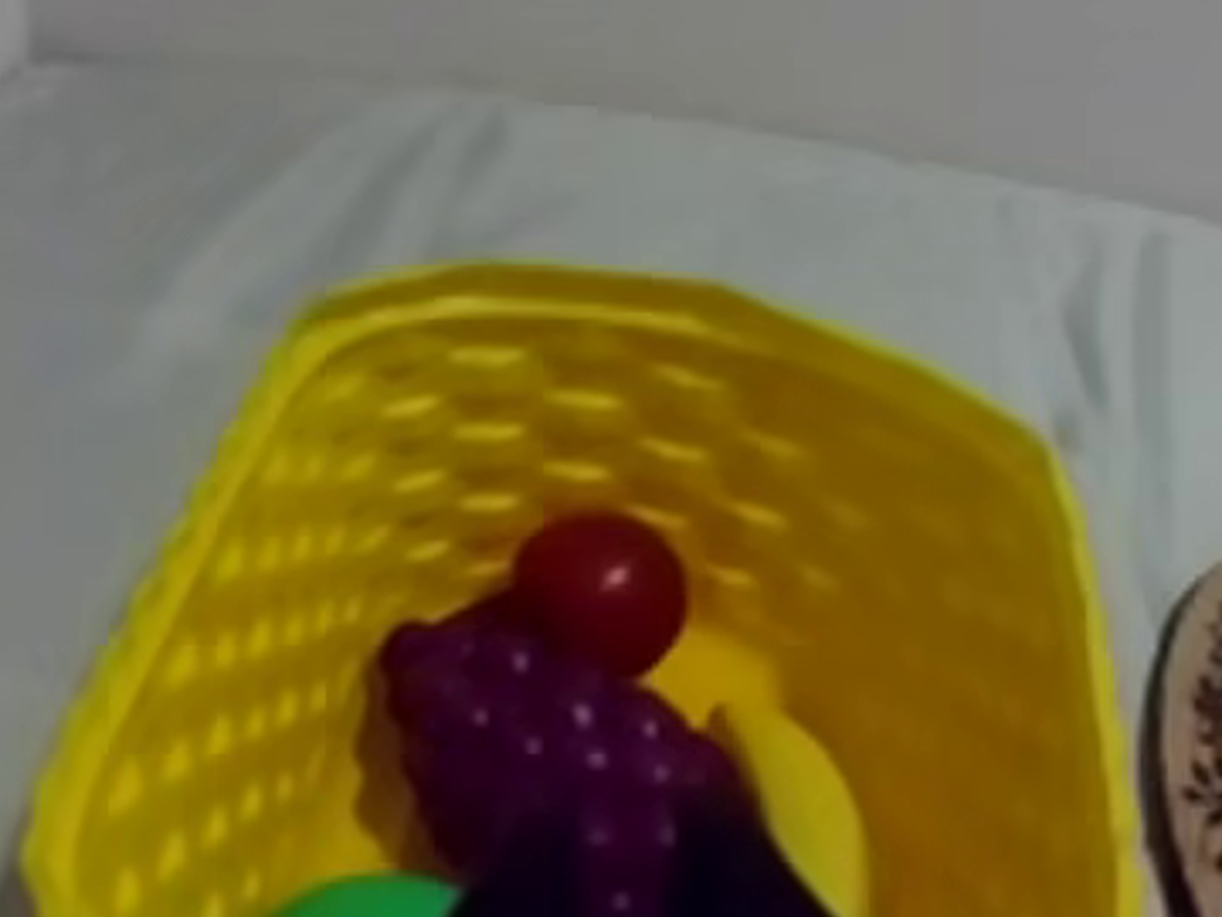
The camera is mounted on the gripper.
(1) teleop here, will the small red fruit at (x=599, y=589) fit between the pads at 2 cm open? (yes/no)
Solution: No.
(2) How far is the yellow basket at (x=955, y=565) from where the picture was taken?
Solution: About 32.1 cm.
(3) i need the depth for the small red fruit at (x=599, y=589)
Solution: About 33.9 cm.
